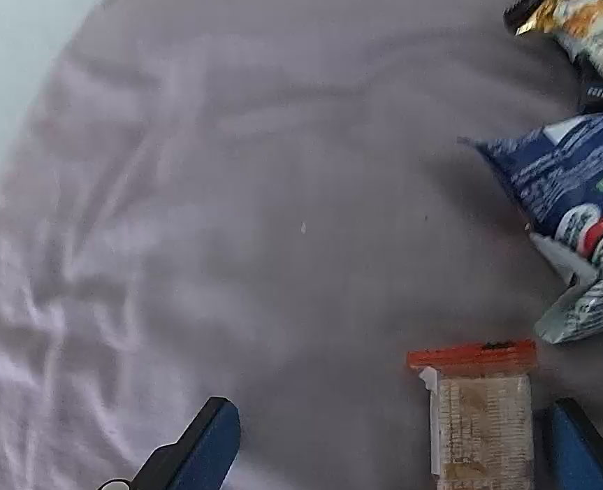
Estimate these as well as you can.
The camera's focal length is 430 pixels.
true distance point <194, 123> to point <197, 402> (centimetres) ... 11.4
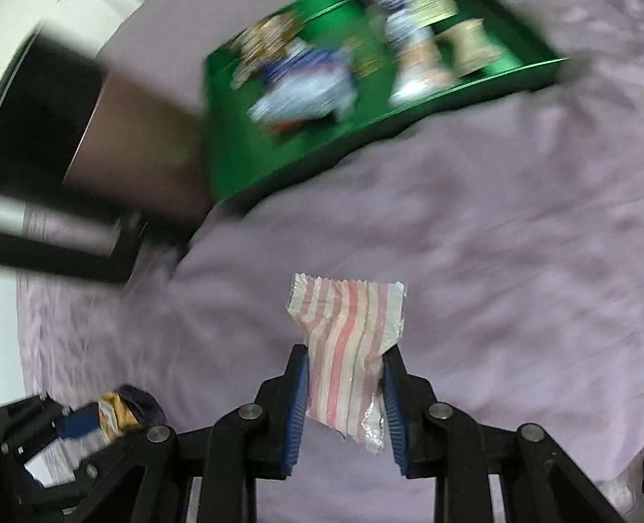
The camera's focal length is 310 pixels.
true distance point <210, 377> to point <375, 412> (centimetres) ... 14.3
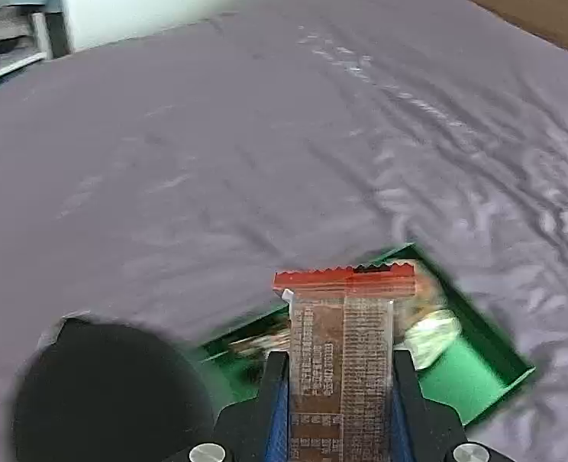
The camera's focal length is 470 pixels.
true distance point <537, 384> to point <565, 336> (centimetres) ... 7.9
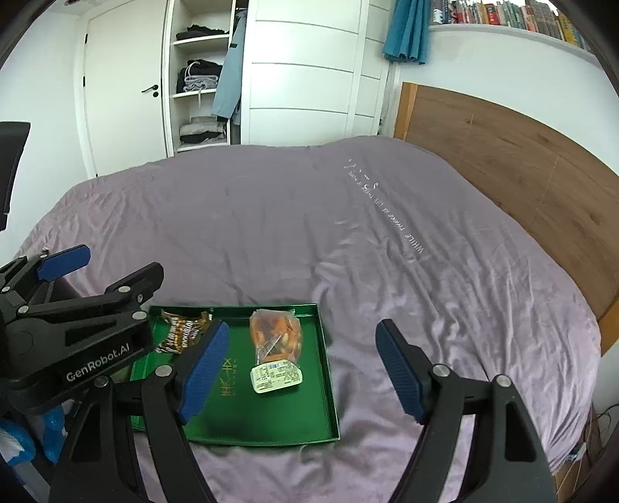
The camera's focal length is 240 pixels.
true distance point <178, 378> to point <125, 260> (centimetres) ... 52.0
